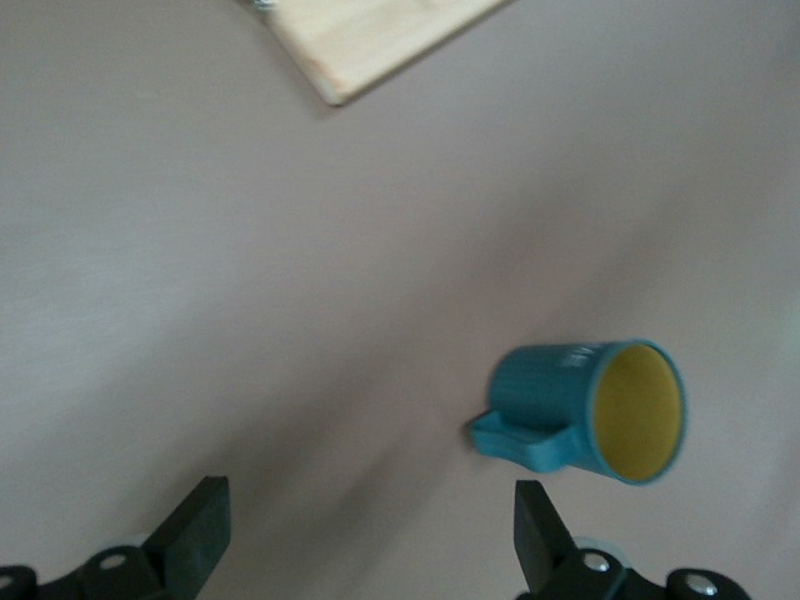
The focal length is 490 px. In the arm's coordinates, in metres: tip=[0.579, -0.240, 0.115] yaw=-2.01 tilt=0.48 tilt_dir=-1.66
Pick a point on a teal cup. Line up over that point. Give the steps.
Teal cup: at (545, 411)
Where the gripper would land: (290, 431)
Gap right in the picture: about 0.139 m
Gap up in the picture: about 0.007 m
Picture right, in the arm's axes = (cos(yaw), sin(yaw)) = (cos(-2.01), sin(-2.01)) = (-0.425, -0.905)
Picture up, in the arm's axes = (-sin(yaw), cos(yaw)) = (0.905, -0.425)
Move = gap right * picture right + gap up * picture up = 0.139 * (-0.425, -0.905) + 0.007 * (0.905, -0.425) = (-0.053, -0.129) m
New position = tip + move = (0.579, -0.240) + (-0.053, -0.129) = (0.526, -0.369) m
Length of the move = sqrt((-0.053)^2 + (-0.129)^2) = 0.139 m
Lined up to begin with (within 0.02 m)? 0.139 >= 0.02, so no
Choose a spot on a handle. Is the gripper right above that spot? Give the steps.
Handle: at (540, 450)
Where the gripper would land: (290, 431)
Gap right in the picture: about 0.121 m
Gap up in the picture: about -0.011 m
Picture right, in the arm's axes = (cos(yaw), sin(yaw)) = (cos(-2.01), sin(-2.01)) = (-0.425, -0.905)
Picture up, in the arm's axes = (-sin(yaw), cos(yaw)) = (0.905, -0.425)
Move = gap right * picture right + gap up * picture up = 0.121 * (-0.425, -0.905) + (-0.011) * (0.905, -0.425) = (-0.061, -0.105) m
New position = tip + move = (0.579, -0.240) + (-0.061, -0.105) = (0.518, -0.345) m
Length of the move = sqrt((-0.061)^2 + (-0.105)^2) = 0.121 m
Lined up (within 0.02 m)? 0.121 >= 0.02, so no
